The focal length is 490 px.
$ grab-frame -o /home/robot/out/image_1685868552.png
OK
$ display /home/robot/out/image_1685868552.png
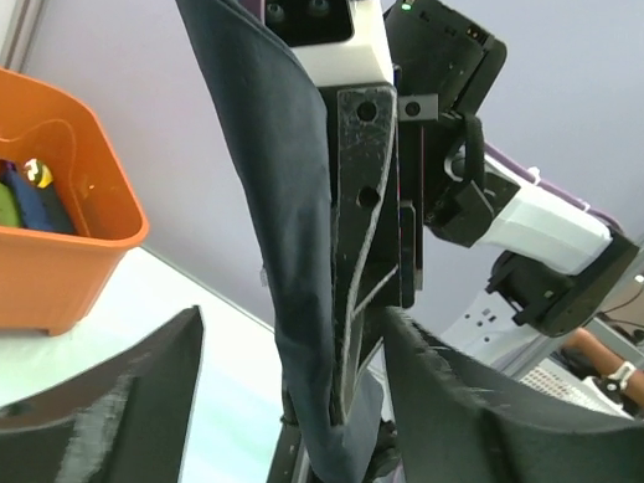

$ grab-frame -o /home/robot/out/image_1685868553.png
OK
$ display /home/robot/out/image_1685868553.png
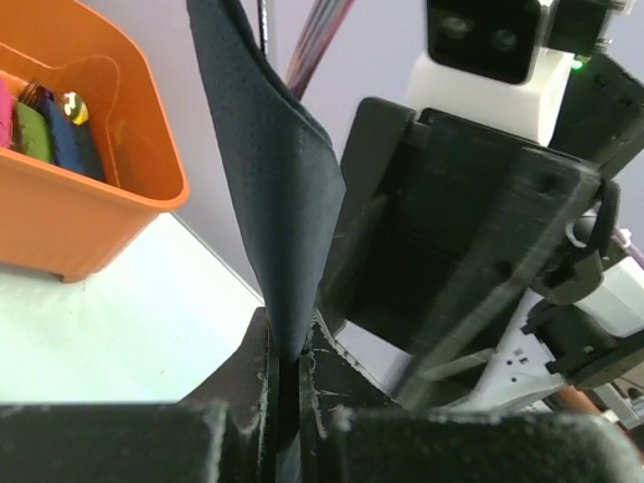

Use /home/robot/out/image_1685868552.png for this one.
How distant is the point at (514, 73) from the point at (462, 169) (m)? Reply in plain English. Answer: About 0.507 m apart.
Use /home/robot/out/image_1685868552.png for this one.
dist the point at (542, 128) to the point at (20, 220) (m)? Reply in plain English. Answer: Straight line: 0.761 m.
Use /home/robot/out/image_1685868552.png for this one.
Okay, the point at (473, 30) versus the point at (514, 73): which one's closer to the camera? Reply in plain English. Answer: The point at (473, 30) is in front.
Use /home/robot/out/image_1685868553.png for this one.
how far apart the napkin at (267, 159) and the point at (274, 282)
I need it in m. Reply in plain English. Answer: About 0.026 m.
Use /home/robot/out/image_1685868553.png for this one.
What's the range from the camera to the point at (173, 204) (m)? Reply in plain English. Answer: About 0.507 m.
